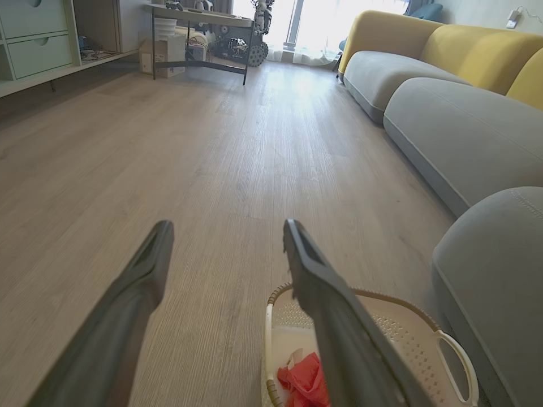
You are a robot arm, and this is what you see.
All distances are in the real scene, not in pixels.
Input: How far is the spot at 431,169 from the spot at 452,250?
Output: 0.672 metres
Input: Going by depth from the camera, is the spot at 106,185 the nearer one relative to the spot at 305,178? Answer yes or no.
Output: yes
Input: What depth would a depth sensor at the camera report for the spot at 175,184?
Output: 0.950 metres
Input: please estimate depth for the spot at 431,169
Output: 1.216 metres
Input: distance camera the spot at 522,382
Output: 0.449 metres
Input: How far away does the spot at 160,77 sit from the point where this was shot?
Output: 2.053 metres
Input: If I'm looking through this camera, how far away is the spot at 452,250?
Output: 0.647 metres
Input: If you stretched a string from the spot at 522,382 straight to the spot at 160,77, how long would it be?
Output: 2.399 metres
